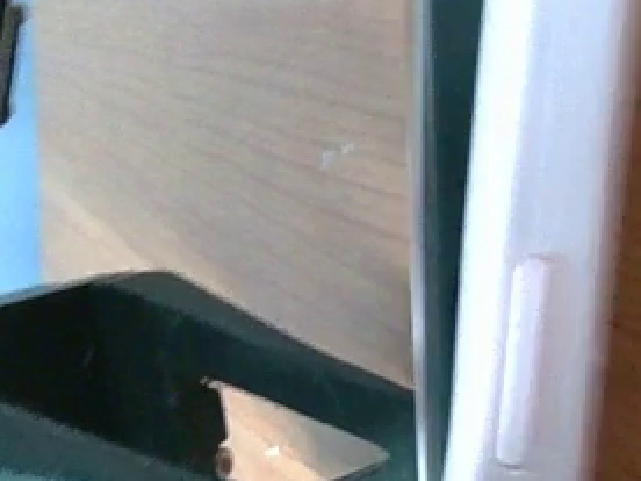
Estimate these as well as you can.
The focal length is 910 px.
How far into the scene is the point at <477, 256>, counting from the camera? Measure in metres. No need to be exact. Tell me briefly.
In this image, the depth of the point at <477, 256> is roughly 0.08m.
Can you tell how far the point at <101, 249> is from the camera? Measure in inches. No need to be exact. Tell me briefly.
The point at <101, 249> has a depth from the camera of 16in.
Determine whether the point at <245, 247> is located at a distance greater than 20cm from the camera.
yes
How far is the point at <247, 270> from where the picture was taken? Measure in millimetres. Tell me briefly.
Along the camera's viewing axis, the point at <247, 270> is 250mm out.
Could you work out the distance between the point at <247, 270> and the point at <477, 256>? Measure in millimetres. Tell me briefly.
The estimated distance from the point at <477, 256> to the point at <247, 270> is 174mm.
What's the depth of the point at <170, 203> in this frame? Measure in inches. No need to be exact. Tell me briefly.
The camera sees the point at <170, 203> at a depth of 12in.
